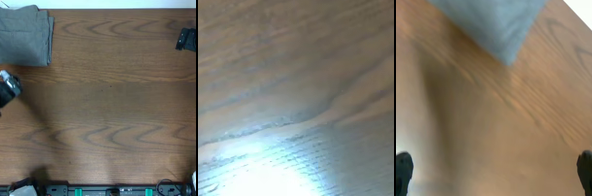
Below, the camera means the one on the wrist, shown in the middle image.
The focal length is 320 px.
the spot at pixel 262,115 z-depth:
25.7 cm
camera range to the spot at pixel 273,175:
26.8 cm
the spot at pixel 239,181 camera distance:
26.9 cm
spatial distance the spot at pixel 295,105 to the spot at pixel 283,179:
6.5 cm
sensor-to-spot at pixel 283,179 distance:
26.9 cm
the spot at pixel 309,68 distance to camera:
25.0 cm
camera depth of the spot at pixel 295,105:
25.6 cm
